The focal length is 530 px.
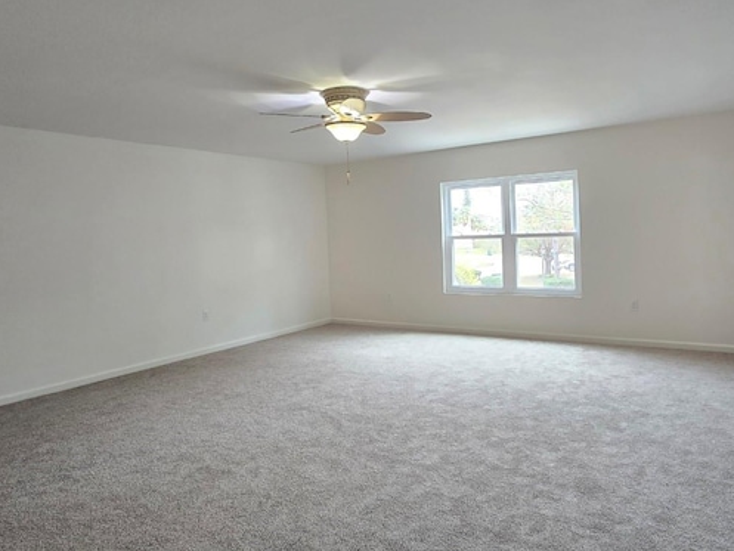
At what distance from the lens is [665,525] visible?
219cm

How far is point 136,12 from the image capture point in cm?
238

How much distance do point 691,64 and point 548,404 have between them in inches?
97.0

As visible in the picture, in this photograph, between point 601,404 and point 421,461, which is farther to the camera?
point 601,404

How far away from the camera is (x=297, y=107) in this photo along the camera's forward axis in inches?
162

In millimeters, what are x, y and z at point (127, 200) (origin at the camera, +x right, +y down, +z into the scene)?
(-2342, -750, 5339)

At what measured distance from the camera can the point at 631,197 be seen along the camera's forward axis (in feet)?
17.3

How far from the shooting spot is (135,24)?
250 cm

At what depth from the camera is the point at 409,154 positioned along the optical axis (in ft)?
22.0

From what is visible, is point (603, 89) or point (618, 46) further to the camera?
point (603, 89)

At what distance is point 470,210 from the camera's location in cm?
656

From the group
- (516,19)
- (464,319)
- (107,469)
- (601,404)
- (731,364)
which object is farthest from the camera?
(464,319)

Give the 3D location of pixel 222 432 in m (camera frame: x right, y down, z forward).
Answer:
(-0.93, 1.01, 3.57)

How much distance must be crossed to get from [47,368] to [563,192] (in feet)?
17.5

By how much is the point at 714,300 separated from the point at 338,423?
3768 millimetres

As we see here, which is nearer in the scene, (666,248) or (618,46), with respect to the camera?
(618,46)

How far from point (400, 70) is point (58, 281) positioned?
141 inches

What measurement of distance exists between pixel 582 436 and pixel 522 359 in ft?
6.17

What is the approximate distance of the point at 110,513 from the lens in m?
2.62

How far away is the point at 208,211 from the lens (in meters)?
6.08

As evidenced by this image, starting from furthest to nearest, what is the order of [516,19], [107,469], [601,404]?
[601,404], [107,469], [516,19]

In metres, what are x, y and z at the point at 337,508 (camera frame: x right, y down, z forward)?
(-0.13, 1.06, 2.51)

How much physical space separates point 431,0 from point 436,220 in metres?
4.45
